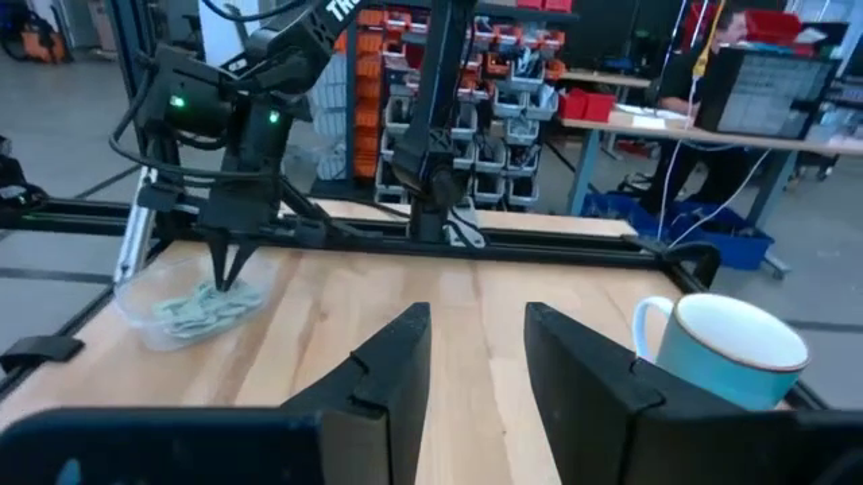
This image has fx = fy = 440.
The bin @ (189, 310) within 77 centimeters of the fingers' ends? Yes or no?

yes

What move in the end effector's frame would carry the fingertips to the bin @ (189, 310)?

left by 26.4 centimeters, down by 16.5 centimeters and forward by 29.7 centimeters

